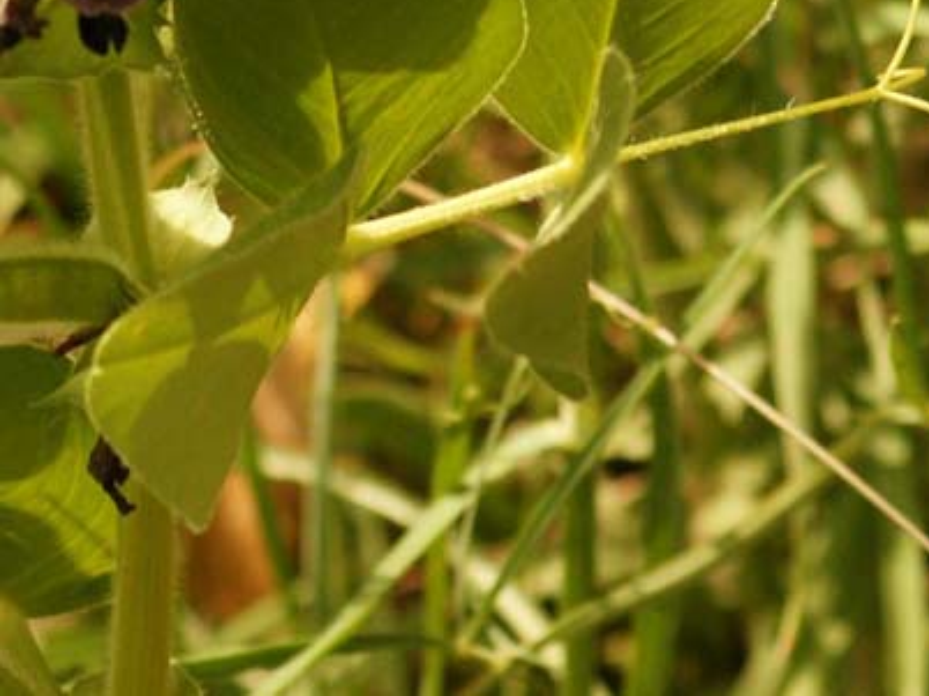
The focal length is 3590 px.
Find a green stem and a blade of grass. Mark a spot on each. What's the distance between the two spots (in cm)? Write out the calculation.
Green stem: at (567, 167), depth ≈ 30.3 cm
Blade of grass: at (636, 389), depth ≈ 40.0 cm
Offset across the image ≈ 2.7 cm
Depth offset = 40.0 − 30.3 = 9.7 cm
Total distance = √(offset across the image² + depth offset²) = √(2.7² + 9.7²) = 10.1 cm
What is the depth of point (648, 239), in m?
0.544
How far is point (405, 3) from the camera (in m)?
0.291
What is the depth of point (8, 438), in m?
0.318
